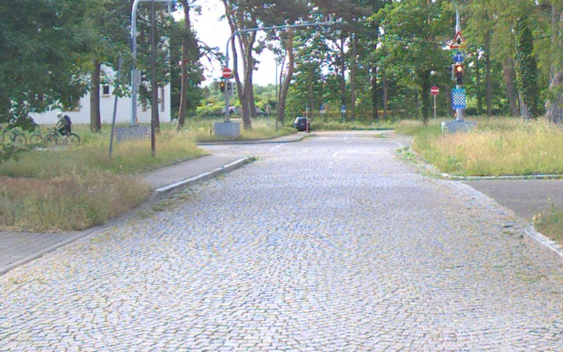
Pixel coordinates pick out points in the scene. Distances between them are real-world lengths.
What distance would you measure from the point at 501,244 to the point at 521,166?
1262cm

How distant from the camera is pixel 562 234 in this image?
11.2 meters

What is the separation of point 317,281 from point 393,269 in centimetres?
104

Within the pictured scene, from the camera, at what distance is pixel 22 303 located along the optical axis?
29.1 feet

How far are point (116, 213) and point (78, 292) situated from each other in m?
6.64

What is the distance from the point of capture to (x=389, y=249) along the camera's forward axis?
36.9ft

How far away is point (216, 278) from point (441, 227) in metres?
4.88

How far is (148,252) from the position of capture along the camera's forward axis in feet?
38.3

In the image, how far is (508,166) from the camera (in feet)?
79.1

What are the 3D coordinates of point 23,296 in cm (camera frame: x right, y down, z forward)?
(-233, 104, 927)

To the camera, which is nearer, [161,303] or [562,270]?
[161,303]

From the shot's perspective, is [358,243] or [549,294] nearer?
[549,294]

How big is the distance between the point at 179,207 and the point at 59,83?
9.41 feet

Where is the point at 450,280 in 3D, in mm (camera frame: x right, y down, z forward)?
(1586, 934, 9168)

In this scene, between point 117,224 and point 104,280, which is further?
point 117,224

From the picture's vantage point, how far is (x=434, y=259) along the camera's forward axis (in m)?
10.4

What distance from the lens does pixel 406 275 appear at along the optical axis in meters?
9.23

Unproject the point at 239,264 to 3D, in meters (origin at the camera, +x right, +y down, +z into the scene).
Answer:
(-0.43, 0.87, 10.36)

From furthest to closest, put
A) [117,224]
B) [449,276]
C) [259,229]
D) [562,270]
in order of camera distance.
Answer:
1. [117,224]
2. [259,229]
3. [562,270]
4. [449,276]

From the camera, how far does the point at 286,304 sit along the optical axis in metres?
8.05

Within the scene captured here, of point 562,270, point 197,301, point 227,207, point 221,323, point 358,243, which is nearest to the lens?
point 221,323

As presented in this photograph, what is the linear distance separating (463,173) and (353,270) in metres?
15.4

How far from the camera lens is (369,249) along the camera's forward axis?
1122 cm
